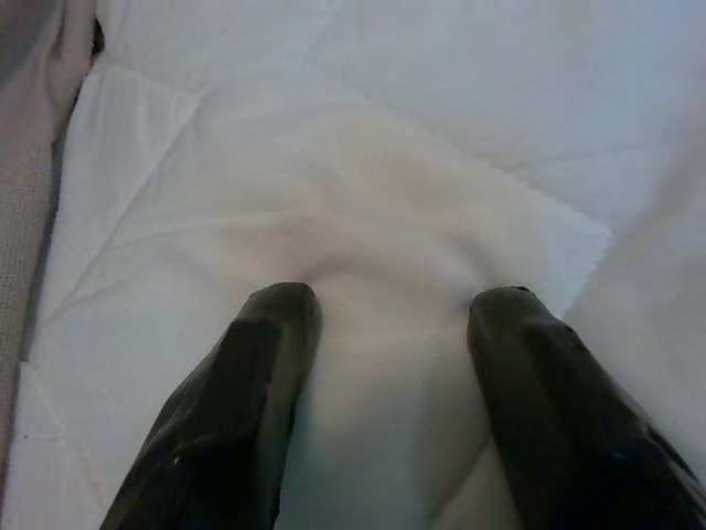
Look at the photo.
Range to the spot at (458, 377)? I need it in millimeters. 95 mm
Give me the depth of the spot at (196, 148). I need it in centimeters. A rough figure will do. 13 cm
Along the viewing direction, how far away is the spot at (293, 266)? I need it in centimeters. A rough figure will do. 11 cm
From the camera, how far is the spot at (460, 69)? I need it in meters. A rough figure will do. 0.11 m
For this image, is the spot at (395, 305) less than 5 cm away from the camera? no
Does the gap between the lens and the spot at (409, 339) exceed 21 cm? no
